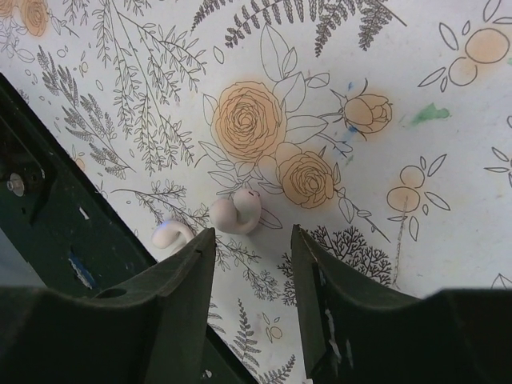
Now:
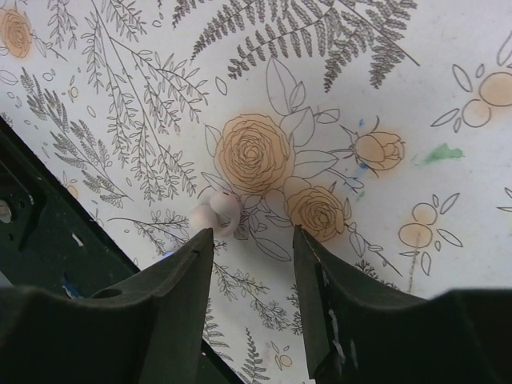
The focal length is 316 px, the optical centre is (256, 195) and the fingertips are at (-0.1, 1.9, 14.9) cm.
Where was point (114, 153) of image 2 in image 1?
[119, 125]
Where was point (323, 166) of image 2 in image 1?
[313, 130]
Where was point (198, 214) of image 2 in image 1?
[195, 183]
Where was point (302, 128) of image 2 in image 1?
[294, 93]
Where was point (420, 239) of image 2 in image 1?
[408, 203]
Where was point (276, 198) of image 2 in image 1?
[268, 165]
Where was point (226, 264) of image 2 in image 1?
[220, 233]
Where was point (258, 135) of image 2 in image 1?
[252, 102]
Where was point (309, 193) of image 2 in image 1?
[299, 158]
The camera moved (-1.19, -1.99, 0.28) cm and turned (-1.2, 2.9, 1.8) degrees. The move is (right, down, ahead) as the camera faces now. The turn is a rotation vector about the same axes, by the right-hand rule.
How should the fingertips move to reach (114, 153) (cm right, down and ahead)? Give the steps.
Match in image 1: (119, 125)
Lens distortion: small
With the camera's turn undone = (119, 125) rotated by (1.2, -2.9, -1.8) degrees = (97, 121)
Parallax in y = 121 - 153 = -32 px
Pixels from centre = 121 - 195 = -74 px
Depth = (focal length * move down - pixels from centre * move ahead) / parallax = (316 * (-1.99) - (-74) * 0.28) / (-32) = (-628.84 - (-20.72)) / (-32) = -608.12 / (-32) = 19.0 cm
Right of the camera = (x - centre x) * depth / focal length = (114 - 256) * 19.0 / 316 = -8.5 cm
Down from the camera = (y - centre y) * depth / focal length = (153 - 195) * 19.0 / 316 = -2.5 cm
From the fingertips = (right, down, depth) - fingertips = (-8.5, -2.5, 19.0) - (-0.1, 1.9, 14.9) = (-8.4, -4.4, 4.1) cm
Between the fingers? no
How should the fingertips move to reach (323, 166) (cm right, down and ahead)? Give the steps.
Match in image 1: (313, 130)
Lens distortion: small
With the camera's turn undone = (313, 130) rotated by (1.2, -2.9, -1.8) degrees = (295, 122)
Parallax in y = 122 - 166 = -44 px
Pixels from centre = 122 - 195 = -73 px
Depth = (focal length * move down - pixels from centre * move ahead) / parallax = (316 * (-1.99) - (-73) * 0.28) / (-44) = (-628.84 - (-20.44)) / (-44) = -608.4 / (-44) = 13.8 cm
Right of the camera = (x - centre x) * depth / focal length = (323 - 256) * 13.8 / 316 = 2.9 cm
Down from the camera = (y - centre y) * depth / focal length = (166 - 195) * 13.8 / 316 = -1.3 cm
From the fingertips = (right, down, depth) - fingertips = (2.9, -1.3, 13.8) - (-0.1, 1.9, 14.9) = (3.0, -3.2, -1.1) cm
Between the fingers? no
